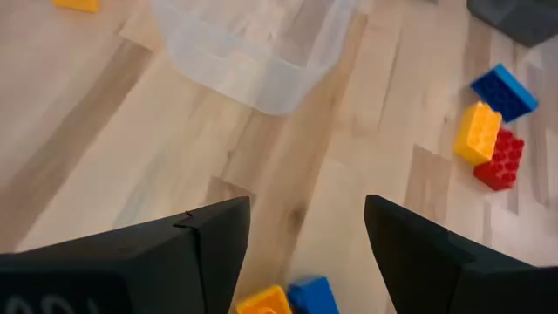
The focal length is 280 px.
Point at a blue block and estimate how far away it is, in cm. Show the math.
Location: (499, 88)
Opposite edges: (485, 74), (523, 113)
Apparent span = sqrt((523 - 485)**2 + (113 - 74)**2) = 54 px
Physical span ~ 6.2 cm
Distance = focal length * physical span / apparent span = 280 * 6.2 / 54 = 32.1 cm
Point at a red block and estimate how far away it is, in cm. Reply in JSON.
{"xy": [494, 173], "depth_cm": 28.8}
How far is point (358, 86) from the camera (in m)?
0.299
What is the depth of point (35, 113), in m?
0.207
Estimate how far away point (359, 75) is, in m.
0.305
